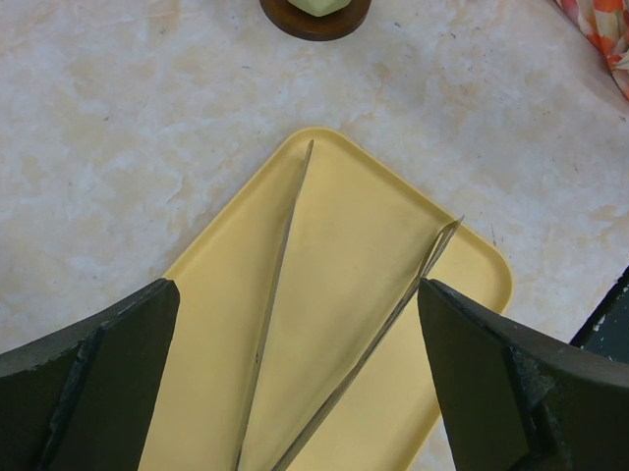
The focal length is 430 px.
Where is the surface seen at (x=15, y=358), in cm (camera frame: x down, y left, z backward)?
(2.3, 5.7, -7.7)

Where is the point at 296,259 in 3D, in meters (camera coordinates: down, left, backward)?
(0.019, 0.015, -0.334)

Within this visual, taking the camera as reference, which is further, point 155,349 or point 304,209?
point 304,209

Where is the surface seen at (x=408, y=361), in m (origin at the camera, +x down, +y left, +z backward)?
(0.095, -0.070, -0.323)

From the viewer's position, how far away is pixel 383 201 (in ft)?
1.174

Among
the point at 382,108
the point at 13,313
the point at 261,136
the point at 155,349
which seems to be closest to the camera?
the point at 155,349

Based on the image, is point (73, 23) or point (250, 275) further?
point (73, 23)

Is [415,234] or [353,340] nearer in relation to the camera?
[353,340]

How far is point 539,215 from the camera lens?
0.378m

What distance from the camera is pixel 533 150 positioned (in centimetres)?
39.7

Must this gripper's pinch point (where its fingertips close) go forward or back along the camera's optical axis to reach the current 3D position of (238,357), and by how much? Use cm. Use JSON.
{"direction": "forward", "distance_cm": 15.8}

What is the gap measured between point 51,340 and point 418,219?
1.004ft

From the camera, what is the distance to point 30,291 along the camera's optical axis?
0.991ft

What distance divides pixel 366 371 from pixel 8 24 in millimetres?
427

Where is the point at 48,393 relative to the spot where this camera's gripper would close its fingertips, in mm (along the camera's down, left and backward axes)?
(7, 38, 80)

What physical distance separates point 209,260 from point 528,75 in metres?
0.353

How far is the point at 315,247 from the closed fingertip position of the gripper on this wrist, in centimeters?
19.0

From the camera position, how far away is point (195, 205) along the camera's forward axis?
33.8cm

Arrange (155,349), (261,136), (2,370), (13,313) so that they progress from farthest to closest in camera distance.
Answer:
(261,136) → (13,313) → (155,349) → (2,370)

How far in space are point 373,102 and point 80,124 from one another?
0.837 feet

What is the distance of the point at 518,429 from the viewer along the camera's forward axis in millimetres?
86

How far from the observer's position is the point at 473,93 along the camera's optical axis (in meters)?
0.406

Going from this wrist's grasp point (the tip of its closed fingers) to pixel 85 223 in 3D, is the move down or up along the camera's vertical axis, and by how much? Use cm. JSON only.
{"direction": "up", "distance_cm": 2.9}

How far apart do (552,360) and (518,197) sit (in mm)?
333

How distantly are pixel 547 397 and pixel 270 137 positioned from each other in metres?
0.319

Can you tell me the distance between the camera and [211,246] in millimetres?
327

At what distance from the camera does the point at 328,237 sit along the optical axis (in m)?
0.342
